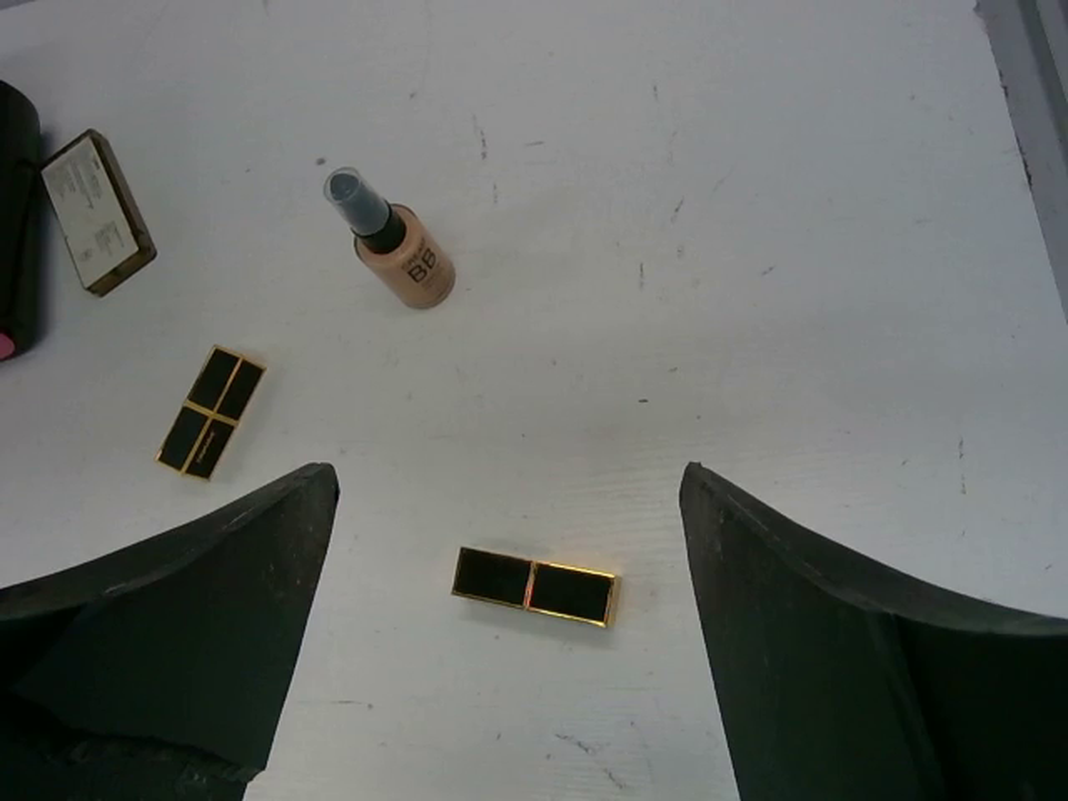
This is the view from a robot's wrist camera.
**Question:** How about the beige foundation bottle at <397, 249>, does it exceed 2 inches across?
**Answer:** Nope

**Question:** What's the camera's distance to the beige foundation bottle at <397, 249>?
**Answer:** 12.8 inches

